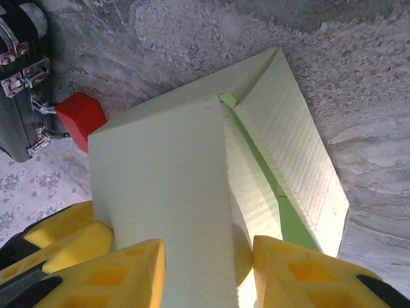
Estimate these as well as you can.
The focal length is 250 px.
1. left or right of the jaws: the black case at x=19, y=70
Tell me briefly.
Confirmed: left.
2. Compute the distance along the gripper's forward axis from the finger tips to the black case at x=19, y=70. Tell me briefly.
5.1 in in the pointing direction.
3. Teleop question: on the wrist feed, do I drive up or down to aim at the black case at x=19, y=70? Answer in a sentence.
I'd say up.
